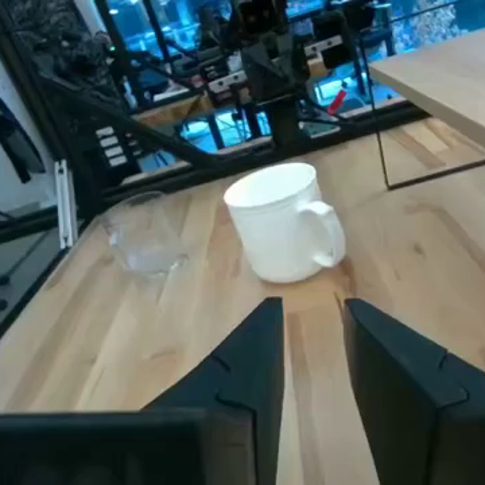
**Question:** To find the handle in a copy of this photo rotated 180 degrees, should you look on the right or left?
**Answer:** left

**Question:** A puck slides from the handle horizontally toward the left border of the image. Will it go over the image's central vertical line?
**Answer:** yes

